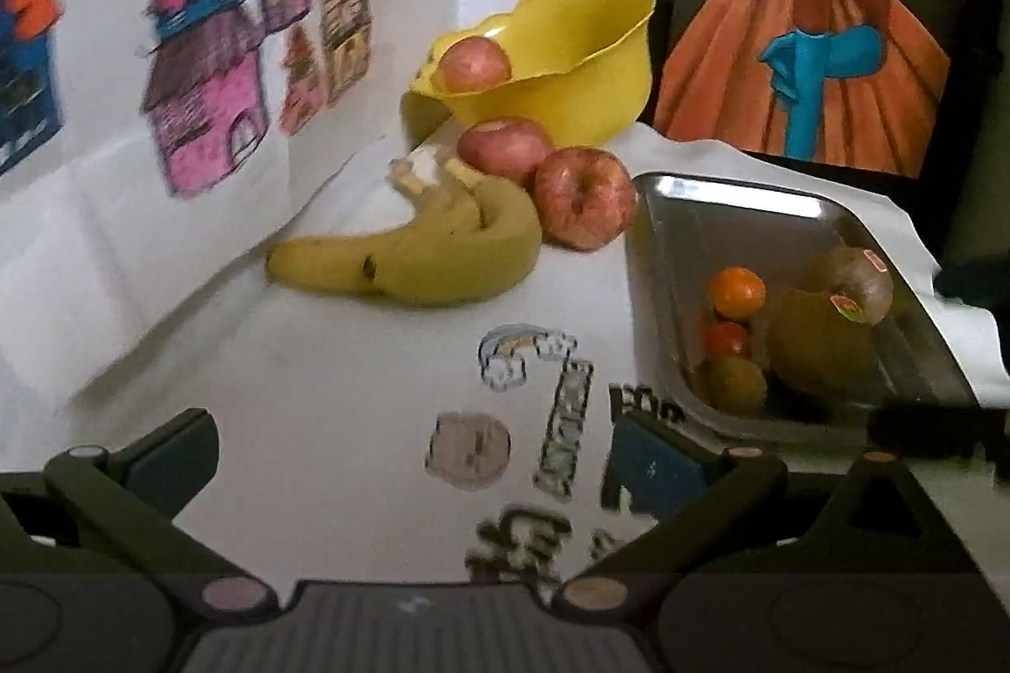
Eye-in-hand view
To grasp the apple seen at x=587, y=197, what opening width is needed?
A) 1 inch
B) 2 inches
B
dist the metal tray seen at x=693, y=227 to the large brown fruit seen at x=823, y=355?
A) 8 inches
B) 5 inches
A
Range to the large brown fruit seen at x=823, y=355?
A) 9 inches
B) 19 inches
A
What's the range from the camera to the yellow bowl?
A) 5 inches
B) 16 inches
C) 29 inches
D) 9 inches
B
